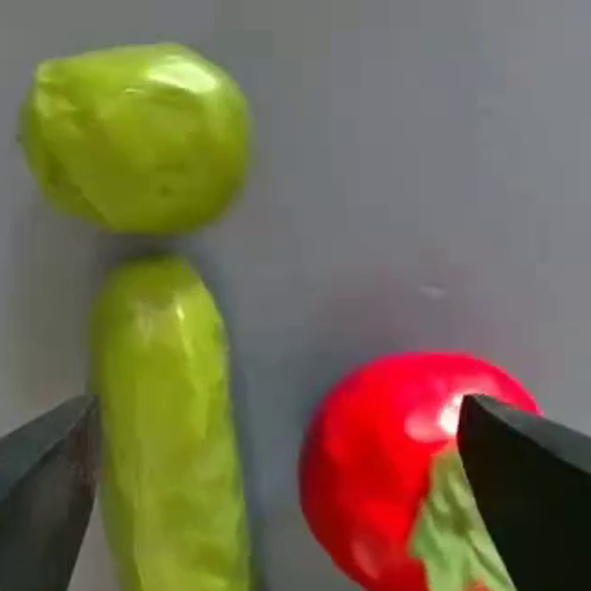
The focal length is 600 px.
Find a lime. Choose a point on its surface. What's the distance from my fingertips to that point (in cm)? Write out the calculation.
Where the fingertips would meet: pixel (299, 432), depth ~ 10.9 cm
Lime: pixel (138, 136), depth ~ 12.2 cm
Ahead = object depth - fingertip depth = 12.2 - 10.9 = 1.3 cm
Right of the fingertips ~ -3.2 cm
Down from the fingertips ~ -5.8 cm
Total distance = sqrt(ahead**2 + right**2 + down**2) = sqrt(1.3**2 + (-3.2)**2 + (-5.8)**2) = 6.8 cm
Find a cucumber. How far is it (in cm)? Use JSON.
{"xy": [174, 456], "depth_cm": 15.1}
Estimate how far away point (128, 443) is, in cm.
15.0
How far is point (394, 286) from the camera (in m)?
0.180
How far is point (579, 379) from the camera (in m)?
0.197
